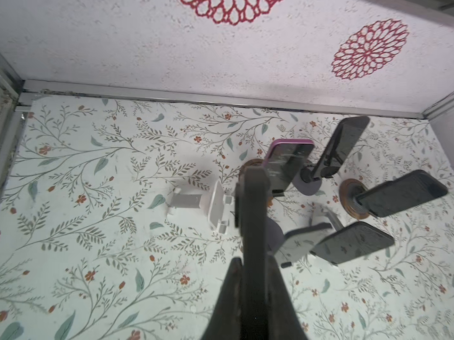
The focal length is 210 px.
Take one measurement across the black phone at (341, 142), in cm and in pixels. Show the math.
Real span ≈ 15.5 cm
Opposite edges: (314, 180), (361, 116)
Span in the image = √((361 − 314)² + (180 − 116)²) = 79 px
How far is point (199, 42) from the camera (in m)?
0.419
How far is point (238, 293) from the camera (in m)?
0.071
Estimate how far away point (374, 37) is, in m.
0.481
